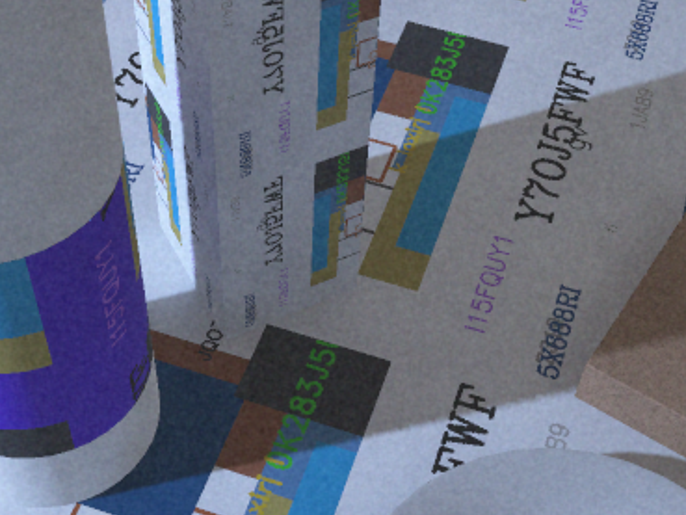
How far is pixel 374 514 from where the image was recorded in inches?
19.04

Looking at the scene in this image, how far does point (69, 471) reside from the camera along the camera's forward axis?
1.515ft

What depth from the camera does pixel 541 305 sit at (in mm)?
552

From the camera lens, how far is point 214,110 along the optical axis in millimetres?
422

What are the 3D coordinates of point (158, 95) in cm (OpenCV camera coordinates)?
(-7.4, -6.5, 48.4)

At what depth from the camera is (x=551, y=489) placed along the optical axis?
18.84 inches

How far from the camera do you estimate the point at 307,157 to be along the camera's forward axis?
467 mm

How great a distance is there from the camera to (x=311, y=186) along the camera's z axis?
0.481m

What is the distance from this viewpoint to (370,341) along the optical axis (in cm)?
53.6

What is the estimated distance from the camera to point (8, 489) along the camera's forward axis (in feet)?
1.541

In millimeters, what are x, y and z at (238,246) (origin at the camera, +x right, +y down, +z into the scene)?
(-42, -4, 487)
